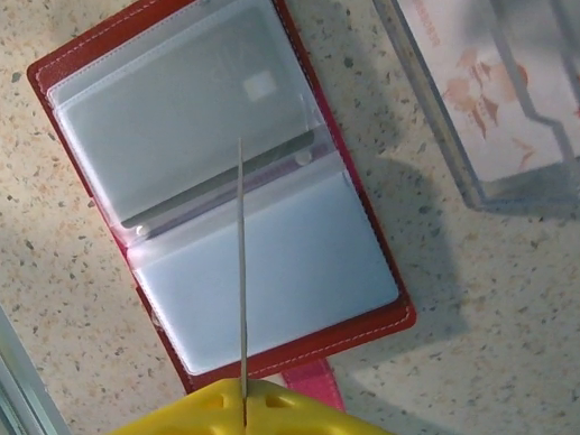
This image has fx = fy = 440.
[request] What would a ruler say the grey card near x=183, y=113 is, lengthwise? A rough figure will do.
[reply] About 4 inches, I think.
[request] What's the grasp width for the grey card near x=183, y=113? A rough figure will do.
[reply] Maybe 2 inches.
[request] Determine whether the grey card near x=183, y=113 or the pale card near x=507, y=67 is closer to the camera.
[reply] The pale card is nearer the lens.
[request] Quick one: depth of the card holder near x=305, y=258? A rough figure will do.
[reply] Somewhere near 7 inches.
